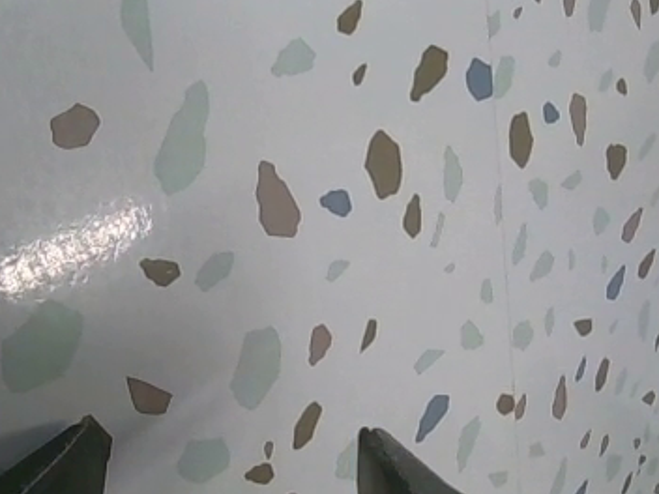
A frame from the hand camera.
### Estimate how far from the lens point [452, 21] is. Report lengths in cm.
21.7

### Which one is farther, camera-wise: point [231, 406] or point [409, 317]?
point [409, 317]

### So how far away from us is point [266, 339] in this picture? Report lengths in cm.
18.1

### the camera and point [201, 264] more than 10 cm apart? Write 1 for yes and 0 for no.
1

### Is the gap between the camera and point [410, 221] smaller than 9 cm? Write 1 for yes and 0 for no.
0

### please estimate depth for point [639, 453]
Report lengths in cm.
39.6

